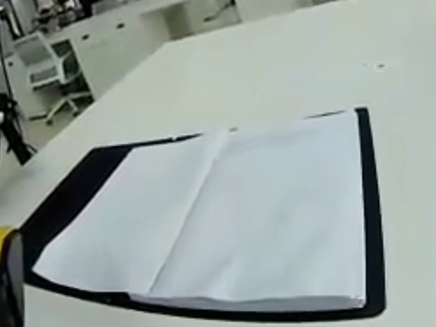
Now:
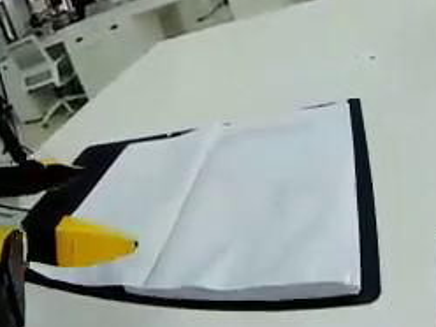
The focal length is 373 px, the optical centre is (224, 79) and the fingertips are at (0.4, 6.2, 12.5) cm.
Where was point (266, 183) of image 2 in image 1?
[273, 192]
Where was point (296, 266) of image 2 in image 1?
[301, 278]
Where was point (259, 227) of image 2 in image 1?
[265, 237]
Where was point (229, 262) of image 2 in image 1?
[234, 273]
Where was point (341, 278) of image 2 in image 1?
[347, 292]
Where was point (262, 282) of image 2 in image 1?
[268, 293]
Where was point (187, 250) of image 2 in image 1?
[192, 259]
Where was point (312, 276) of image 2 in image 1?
[317, 289]
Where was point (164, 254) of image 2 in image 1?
[169, 262]
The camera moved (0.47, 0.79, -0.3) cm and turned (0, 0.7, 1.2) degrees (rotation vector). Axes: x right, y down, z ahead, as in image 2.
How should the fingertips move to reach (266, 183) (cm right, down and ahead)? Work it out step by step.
Match in image 1: (273, 192)
Lens distortion: small
Corrected for the turn = (273, 192) rotated by (0, -0.7, -1.2) degrees = (271, 191)
Shift in y = 191 - 183 = 8 px, too small to triangulate
Estimated depth: about 38.2 cm
Right of the camera: about 4.4 cm
Down from the camera: about 11.0 cm
Offset = (right, down, depth) - fingertips = (4.4, 11.0, 38.2) - (0.4, 6.2, 12.5) = (4.0, 4.8, 25.7) cm
Between the fingers? no
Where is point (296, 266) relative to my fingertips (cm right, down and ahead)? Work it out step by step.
Match in image 1: (301, 278)
Lens distortion: too large to triangulate
Estimated depth: about 26.3 cm
Right of the camera: about 5.6 cm
Down from the camera: about 14.7 cm
Offset = (right, down, depth) - fingertips = (5.6, 14.7, 26.3) - (0.4, 6.2, 12.5) = (5.2, 8.5, 13.8) cm
Between the fingers? no
